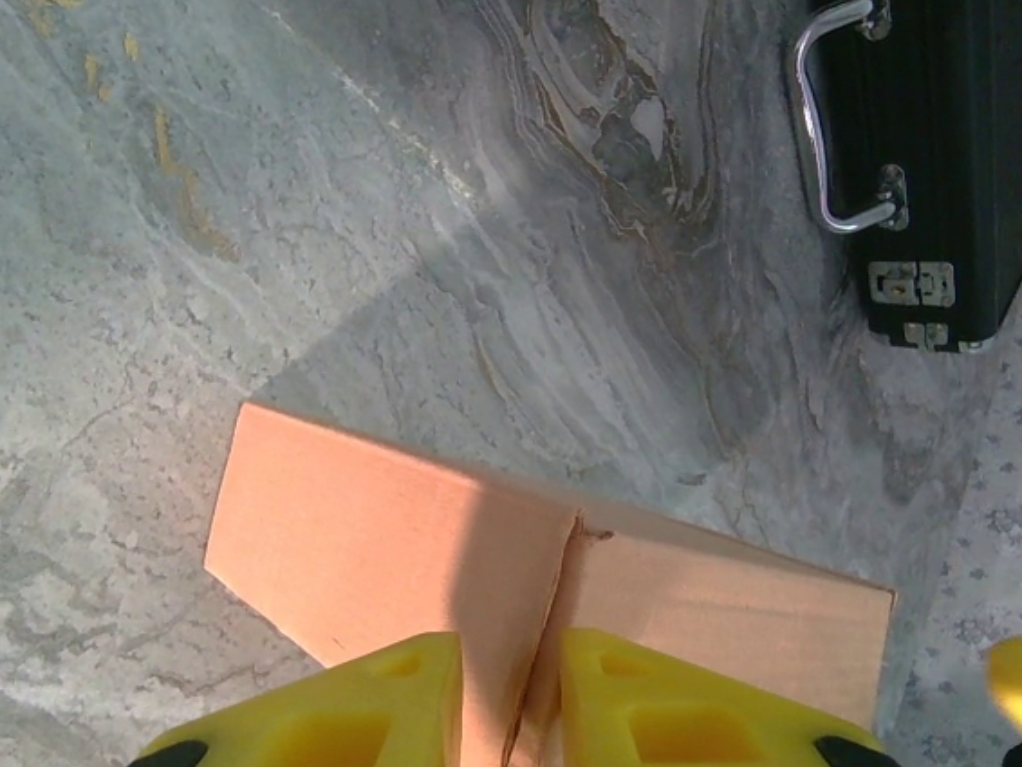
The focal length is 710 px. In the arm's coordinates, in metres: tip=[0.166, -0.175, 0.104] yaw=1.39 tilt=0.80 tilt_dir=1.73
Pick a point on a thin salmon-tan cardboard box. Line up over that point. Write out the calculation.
Thin salmon-tan cardboard box: pixel (363, 545)
Where the gripper would land: (447, 636)
Offset right in the picture ≈ 0.003 m
Offset up in the picture ≈ 0.004 m
Picture right, in the arm's axes = (cos(yaw), sin(yaw)) = (cos(1.39), sin(1.39)) = (0.180, 0.984)
Picture up, in the arm's axes = (-sin(yaw), cos(yaw)) = (-0.984, 0.180)
Move = offset right * picture right + offset up * picture up = 0.003 * (0.180, 0.984) + 0.004 * (-0.984, 0.180) = (-0.003, 0.004) m
Target = tip + move = (0.166, -0.175) + (-0.003, 0.004) = (0.163, -0.171) m
Distance to move = sqrt((-0.003)^2 + 0.004^2) = 0.005 m
Lined up before the move (within 0.02 m)? 0.005 < 0.02, so yes
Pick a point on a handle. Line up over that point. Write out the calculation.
Handle: pixel (865, 9)
Where the gripper would land: (447, 636)
Offset right in the picture ≈ 0.273 m
Offset up in the picture ≈ 0.153 m
Picture right, in the arm's axes = (cos(yaw), sin(yaw)) = (cos(1.39), sin(1.39)) = (0.180, 0.984)
Picture up, in the arm's axes = (-sin(yaw), cos(yaw)) = (-0.984, 0.180)
Move = offset right * picture right + offset up * picture up = 0.273 * (0.180, 0.984) + 0.153 * (-0.984, 0.180) = (-0.101, 0.296) m
Target = tip + move = (0.166, -0.175) + (-0.101, 0.296) = (0.065, 0.121) m
Distance to move = sqrt((-0.101)^2 + 0.296^2) = 0.313 m
Lined up before the move (within 0.02 m)? 0.313 >= 0.02, so no
